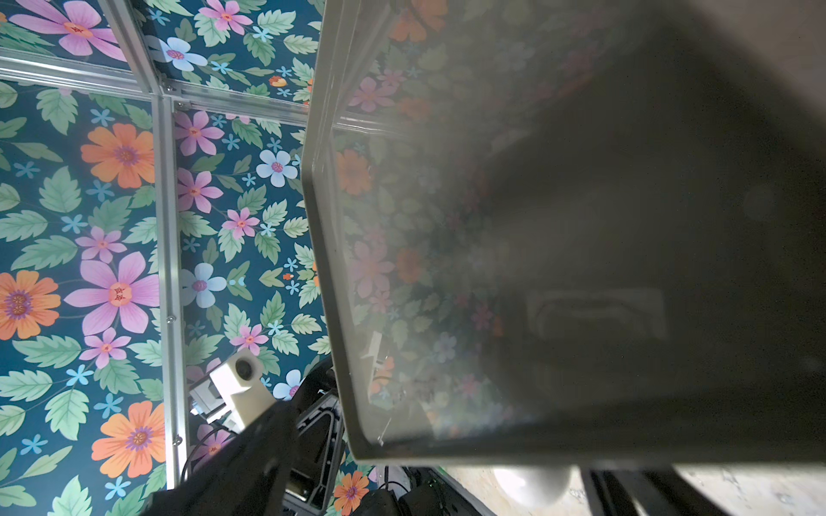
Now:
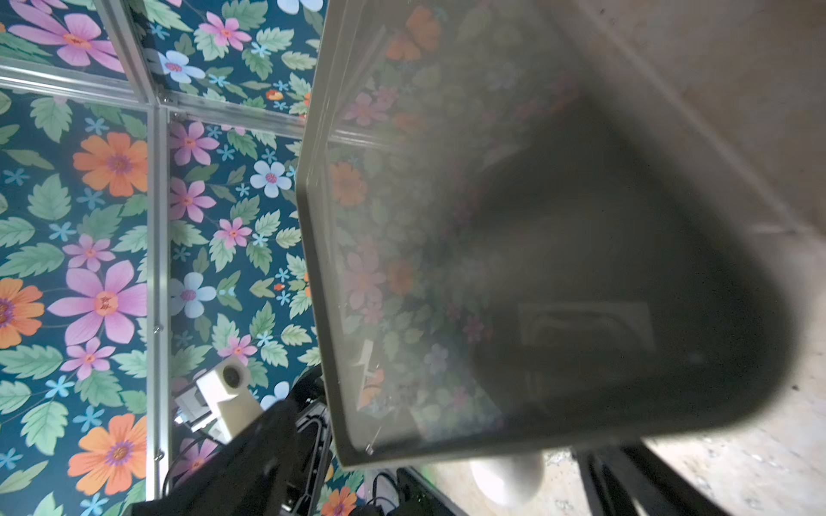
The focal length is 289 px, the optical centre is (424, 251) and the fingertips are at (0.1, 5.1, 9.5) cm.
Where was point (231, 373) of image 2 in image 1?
[244, 366]
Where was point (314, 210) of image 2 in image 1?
[321, 199]
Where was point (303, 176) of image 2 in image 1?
[308, 164]
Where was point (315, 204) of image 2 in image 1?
[322, 193]
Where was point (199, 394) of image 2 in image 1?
[213, 387]
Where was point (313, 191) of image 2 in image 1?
[320, 179]
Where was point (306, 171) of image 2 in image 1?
[312, 160]
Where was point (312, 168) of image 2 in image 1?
[317, 156]
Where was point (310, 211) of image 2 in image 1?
[317, 200]
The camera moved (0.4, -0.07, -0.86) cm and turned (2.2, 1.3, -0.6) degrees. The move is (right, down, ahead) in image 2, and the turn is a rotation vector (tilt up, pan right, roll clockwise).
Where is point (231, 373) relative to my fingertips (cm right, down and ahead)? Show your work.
Same point in image 1: (244, 366)
Lens distortion: small
With the camera's turn undone = (244, 366) rotated by (-2.2, -1.3, 0.6) degrees = (230, 379)
Shift in y = 379 - 373 = 6 px, too small to triangulate
Estimated depth ~ 27.2 cm
Right of the camera ~ -18.3 cm
Down from the camera ~ 10.7 cm
Offset = (right, down, depth) - fingertips = (-18.3, 10.7, 27.2) - (0.1, 5.1, 9.5) = (-18.4, 5.6, 17.7) cm
Between the fingers? no
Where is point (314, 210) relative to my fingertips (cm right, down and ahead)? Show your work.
Same point in image 1: (321, 199)
Lens distortion: small
With the camera's turn undone = (321, 199) rotated by (-2.2, -1.3, 0.6) degrees = (315, 209)
Shift in x = 315 - 314 = 1 px, too small to triangulate
Estimated depth ~ 19.8 cm
Right of the camera = (x - centre x) * depth / focal length = (314 - 424) * 19.8 / 289 = -7.5 cm
Down from the camera = (y - centre y) * depth / focal length = (210 - 251) * 19.8 / 289 = -2.8 cm
Offset = (right, down, depth) - fingertips = (-7.5, -2.8, 19.8) - (0.1, 5.1, 9.5) = (-7.6, -7.9, 10.3) cm
Between the fingers? no
